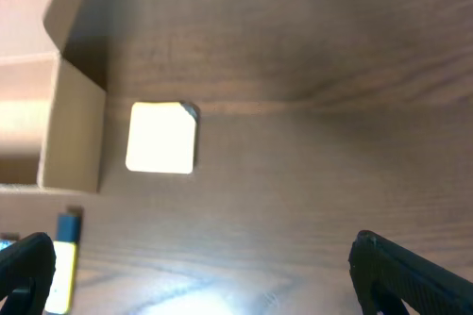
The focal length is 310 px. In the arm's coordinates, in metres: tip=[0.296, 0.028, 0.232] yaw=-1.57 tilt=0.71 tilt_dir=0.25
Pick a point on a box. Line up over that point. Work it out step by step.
Box: pixel (1, 107)
Spot straight below the gripper: (247, 232)
Gap right in the picture ≈ -0.337 m
Gap up in the picture ≈ 0.165 m
Picture right, in the arm's axes = (cos(yaw), sin(yaw)) = (cos(-1.57), sin(-1.57)) = (0.001, -1.000)
Picture up, in the arm's axes = (-sin(yaw), cos(yaw)) = (1.000, 0.001)
Move = gap right * picture right + gap up * picture up = -0.337 * (0.001, -1.000) + 0.165 * (1.000, 0.001) = (0.165, 0.337) m
Goal = tip + move = (0.296, 0.028) + (0.165, 0.337) = (0.461, 0.365) m
Length of the move = sqrt(0.165^2 + 0.337^2) = 0.375 m
Lined up before moving (within 0.02 m)? 0.375 >= 0.02, so no
